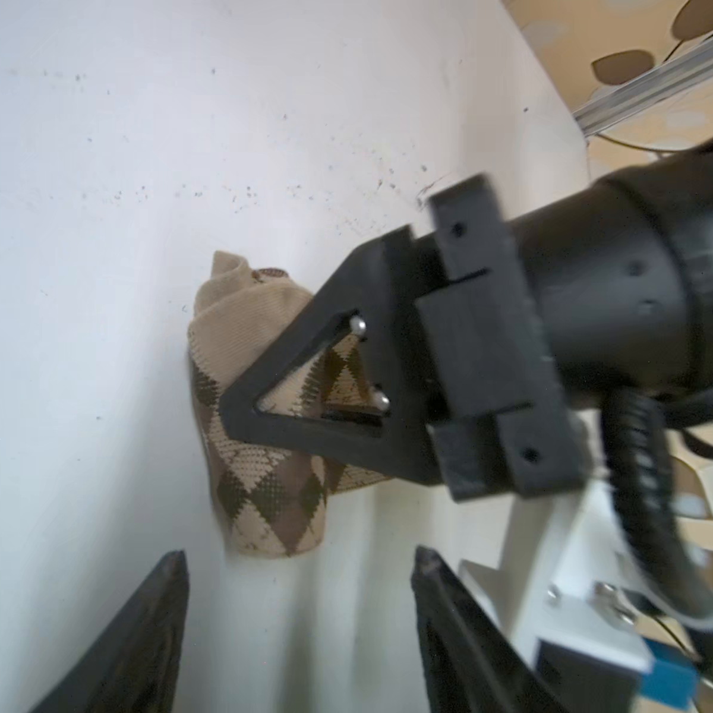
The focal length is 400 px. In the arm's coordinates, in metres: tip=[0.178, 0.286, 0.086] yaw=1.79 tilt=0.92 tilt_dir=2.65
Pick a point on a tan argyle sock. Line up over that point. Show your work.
Tan argyle sock: pixel (272, 486)
Going straight down, the gripper lands at: (160, 518)
Gap right in the image: about 0.023 m
Gap up in the image: about 0.013 m
Image right, in the arm's axes = (cos(yaw), sin(yaw)) = (cos(1.79), sin(1.79)) = (-0.217, 0.976)
Image up, in the arm's axes = (-sin(yaw), cos(yaw)) = (-0.976, -0.217)
Move = gap right * image right + gap up * image up = 0.023 * (-0.217, 0.976) + 0.013 * (-0.976, -0.217) = (-0.018, 0.020) m
New position = tip + move = (0.178, 0.286) + (-0.018, 0.020) = (0.160, 0.306) m
Length of the move = sqrt((-0.018)^2 + 0.020^2) = 0.027 m
Lined up before moving (within 0.02 m)? 0.027 >= 0.02, so no
